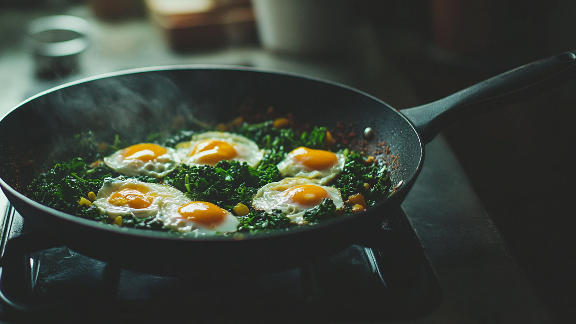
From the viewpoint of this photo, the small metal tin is six hundred ninety-five millimetres away.
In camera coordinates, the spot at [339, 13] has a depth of seven hundred seven millimetres.
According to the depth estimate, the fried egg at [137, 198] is four hundred forty-eight millimetres from the camera.
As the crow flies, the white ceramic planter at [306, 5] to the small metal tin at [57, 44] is two hundred sixty-four millimetres.
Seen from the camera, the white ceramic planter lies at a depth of six hundred ninety-six millimetres.
